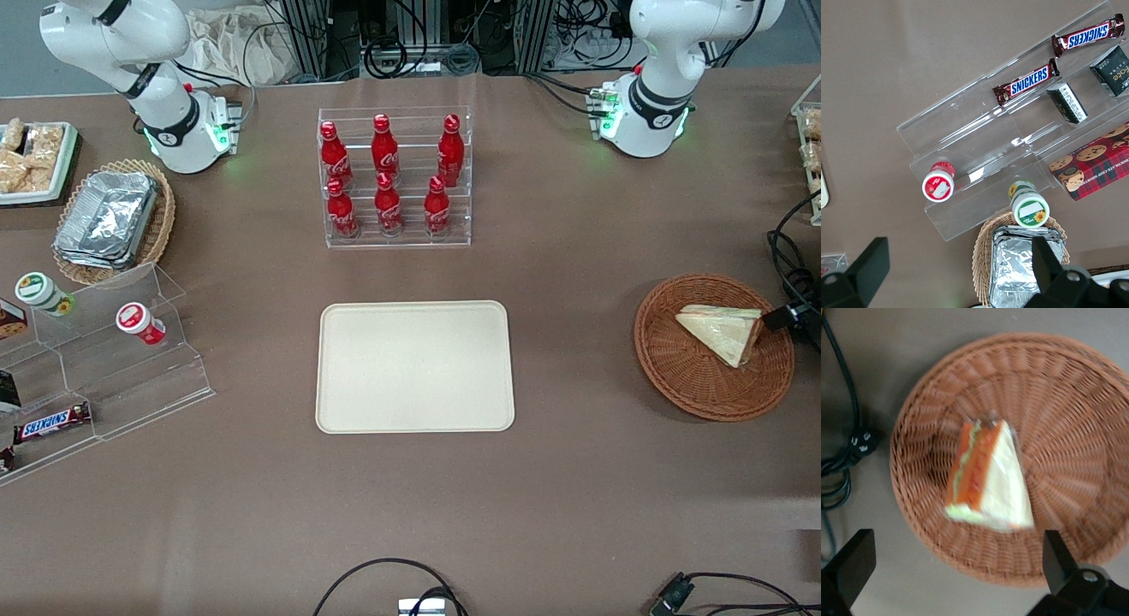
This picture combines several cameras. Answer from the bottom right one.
**Question:** Say the move that gets the fingers lined up with the basket located at (1091, 409).
a) 14 cm to the left, 6 cm down
b) 14 cm to the right, 6 cm down
c) 14 cm to the right, 6 cm up
d) 14 cm to the left, 6 cm up
**Answer:** c

**Question:** How far to go forward till I'm level with the basket located at (1091, 409)?
a) 9 cm
b) 6 cm
c) 18 cm
d) 13 cm
**Answer:** c

